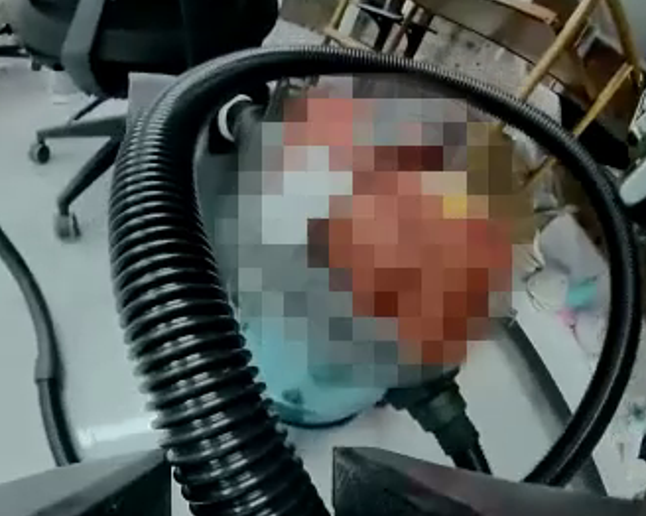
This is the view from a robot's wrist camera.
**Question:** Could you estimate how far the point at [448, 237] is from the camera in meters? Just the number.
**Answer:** 0.214

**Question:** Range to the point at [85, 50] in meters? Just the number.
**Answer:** 0.324

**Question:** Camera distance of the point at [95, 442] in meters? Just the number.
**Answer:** 0.318

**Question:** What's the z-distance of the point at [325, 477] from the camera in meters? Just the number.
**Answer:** 0.442

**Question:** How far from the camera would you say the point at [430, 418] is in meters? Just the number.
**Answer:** 0.305

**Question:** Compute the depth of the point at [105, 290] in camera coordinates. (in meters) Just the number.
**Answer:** 0.493

